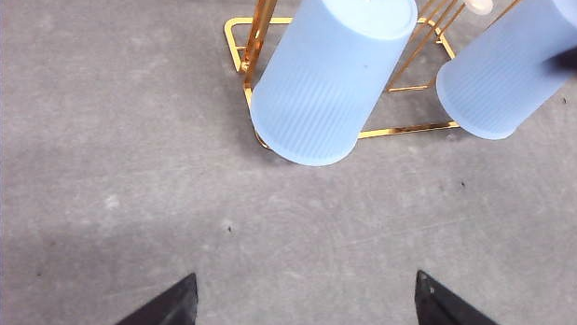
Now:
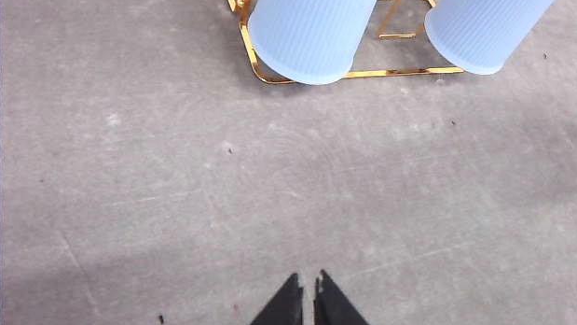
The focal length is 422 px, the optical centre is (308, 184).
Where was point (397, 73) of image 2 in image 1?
[406, 130]
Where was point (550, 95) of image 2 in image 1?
[567, 147]
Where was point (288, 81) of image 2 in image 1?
hidden
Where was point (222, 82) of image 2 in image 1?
[224, 152]
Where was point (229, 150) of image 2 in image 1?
[229, 229]
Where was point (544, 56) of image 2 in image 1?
[564, 100]
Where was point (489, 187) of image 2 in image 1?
[498, 256]
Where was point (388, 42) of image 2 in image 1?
[398, 95]
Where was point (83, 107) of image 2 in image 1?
[81, 190]
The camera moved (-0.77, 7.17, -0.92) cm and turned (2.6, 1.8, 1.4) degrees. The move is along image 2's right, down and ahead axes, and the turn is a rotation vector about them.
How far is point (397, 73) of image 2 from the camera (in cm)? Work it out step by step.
Same point in image 1: (406, 130)
Lens distortion: small
Corrected for the turn = (406, 130) rotated by (-2.6, -1.8, -1.4) degrees = (391, 147)
Disparity in y = 147 − 73 = 74 px
Pixels from centre = 147 − 184 = -37 px
Depth = (focal length × move down − pixels from centre × move ahead) / disparity = (422 × 7.17 − (-37) × (-0.92)) / 74 = (3025.74 − 34.04) / 74 = 2991.7 / 74 = 40.4 cm
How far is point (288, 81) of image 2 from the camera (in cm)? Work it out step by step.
Same point in image 1: hidden, so can't triangulate
Estimated depth ≈ 35.4 cm
